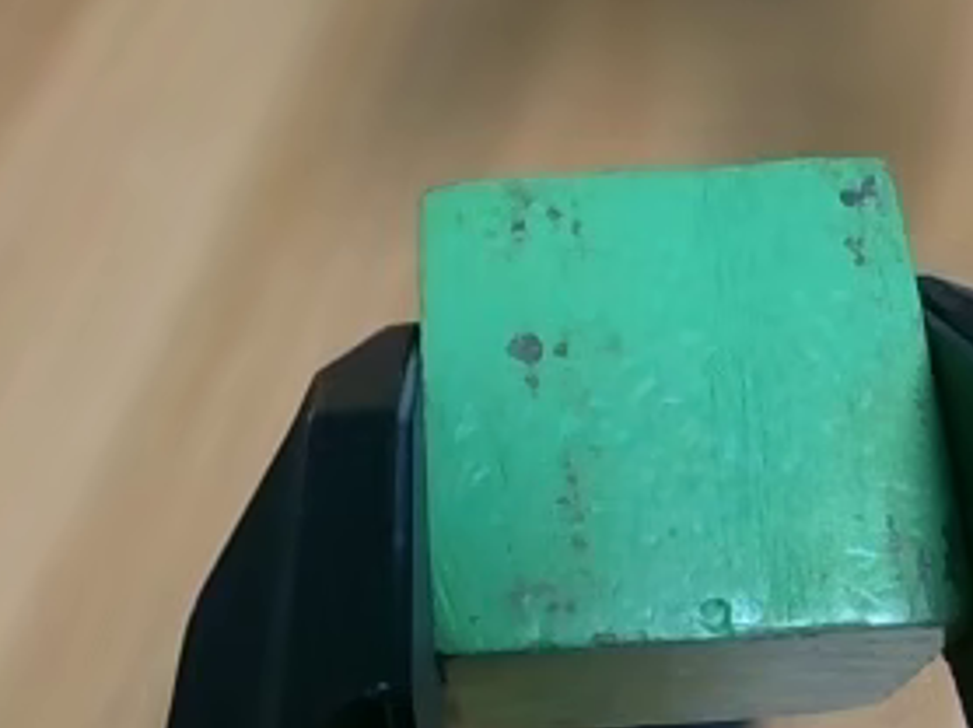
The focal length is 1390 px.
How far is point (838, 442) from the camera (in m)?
0.10
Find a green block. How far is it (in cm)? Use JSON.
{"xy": [680, 432], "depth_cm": 10.7}
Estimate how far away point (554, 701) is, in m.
0.12
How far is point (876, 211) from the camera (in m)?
0.12
